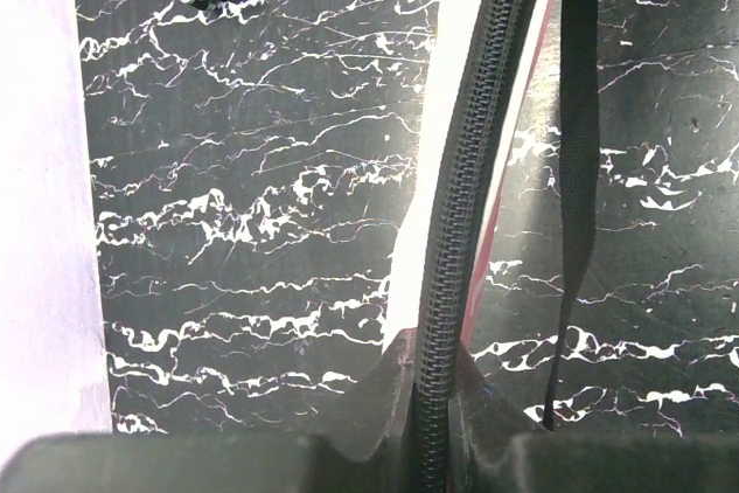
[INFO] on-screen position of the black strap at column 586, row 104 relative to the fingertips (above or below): above
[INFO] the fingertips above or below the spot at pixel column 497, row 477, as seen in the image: above
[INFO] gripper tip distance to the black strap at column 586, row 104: 294 millimeters
